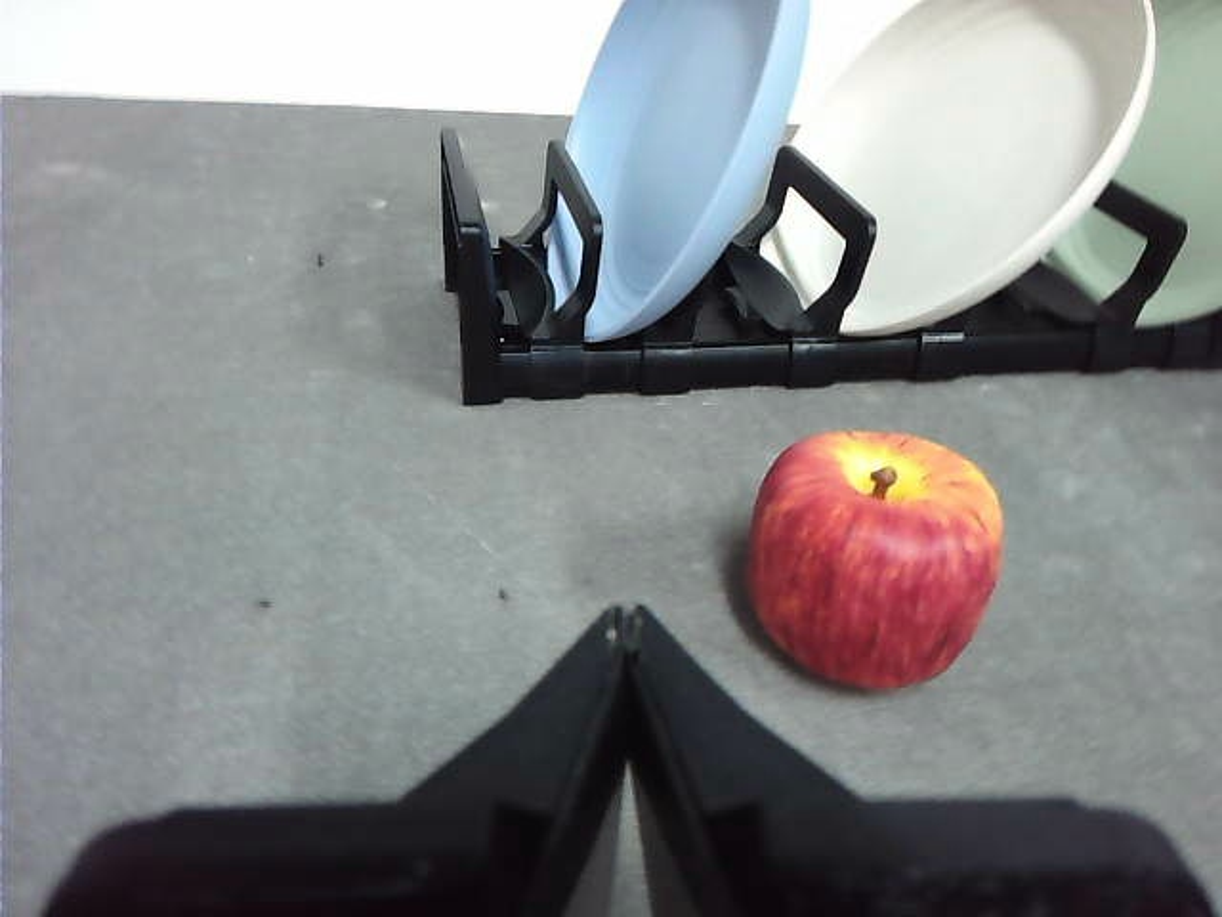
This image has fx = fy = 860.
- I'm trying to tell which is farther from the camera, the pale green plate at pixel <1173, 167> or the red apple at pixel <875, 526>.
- That's the pale green plate.
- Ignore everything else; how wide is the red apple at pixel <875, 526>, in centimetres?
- Something like 7cm.
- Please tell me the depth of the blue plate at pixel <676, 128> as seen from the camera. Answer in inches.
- The camera is 16in from the blue plate at pixel <676, 128>.
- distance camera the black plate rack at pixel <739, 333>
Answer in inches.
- It's 17in away.
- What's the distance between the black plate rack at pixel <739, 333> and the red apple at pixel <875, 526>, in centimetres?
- 22cm or so.
